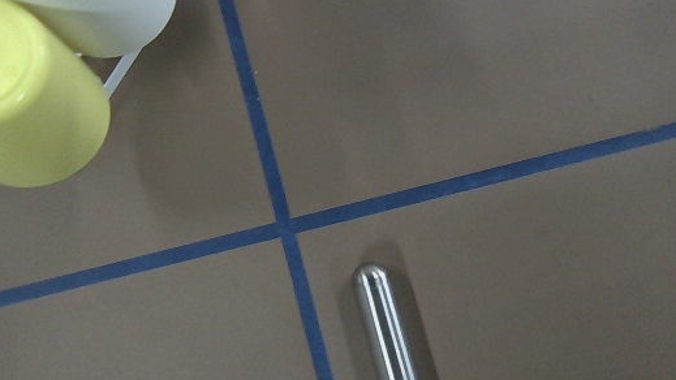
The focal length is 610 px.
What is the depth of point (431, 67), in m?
0.383
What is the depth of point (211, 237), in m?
0.379
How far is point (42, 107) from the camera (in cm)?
24.1
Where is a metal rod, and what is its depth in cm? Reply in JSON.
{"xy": [371, 280], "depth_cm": 35.9}
